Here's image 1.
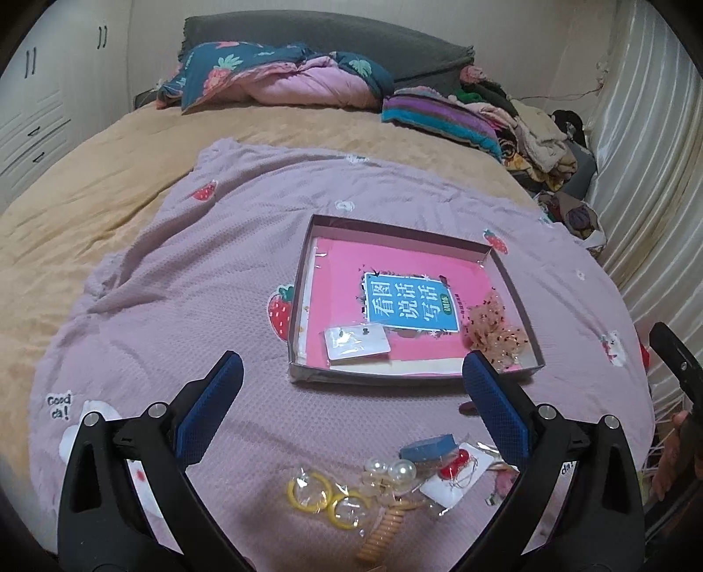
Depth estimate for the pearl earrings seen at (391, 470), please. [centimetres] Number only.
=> 18.0
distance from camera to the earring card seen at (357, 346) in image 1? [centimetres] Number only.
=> 27.2
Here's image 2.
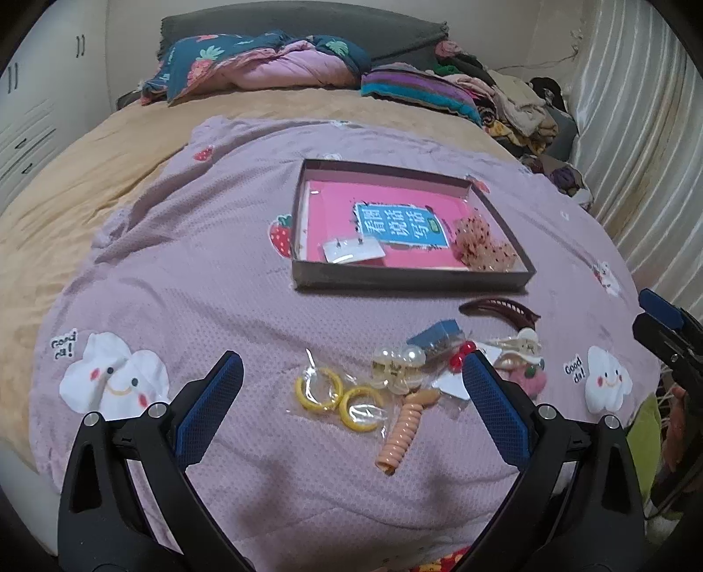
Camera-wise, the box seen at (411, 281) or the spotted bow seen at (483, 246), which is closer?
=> box
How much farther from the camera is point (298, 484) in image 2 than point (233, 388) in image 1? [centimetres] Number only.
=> 5.4
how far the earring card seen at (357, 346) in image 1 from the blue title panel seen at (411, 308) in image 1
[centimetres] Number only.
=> 9.7
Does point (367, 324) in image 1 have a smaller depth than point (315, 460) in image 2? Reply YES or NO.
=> NO
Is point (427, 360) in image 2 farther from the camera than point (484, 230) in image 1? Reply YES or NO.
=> NO
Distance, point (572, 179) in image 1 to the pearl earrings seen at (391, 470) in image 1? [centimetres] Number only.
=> 208.1
